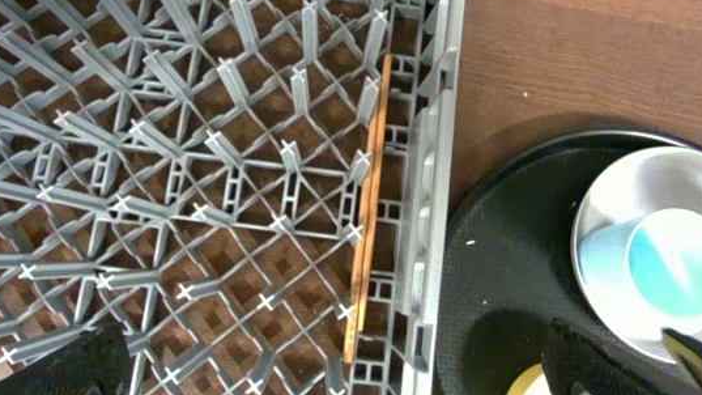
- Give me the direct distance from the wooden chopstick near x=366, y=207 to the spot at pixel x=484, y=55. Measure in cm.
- 19.4 centimetres
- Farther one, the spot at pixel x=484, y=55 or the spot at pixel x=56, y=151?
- The spot at pixel x=484, y=55
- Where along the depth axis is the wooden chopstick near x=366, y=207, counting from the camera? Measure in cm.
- 35.8 centimetres
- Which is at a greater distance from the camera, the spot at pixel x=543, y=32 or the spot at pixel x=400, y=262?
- The spot at pixel x=543, y=32
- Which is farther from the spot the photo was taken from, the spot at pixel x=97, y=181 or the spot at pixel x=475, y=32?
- The spot at pixel x=475, y=32
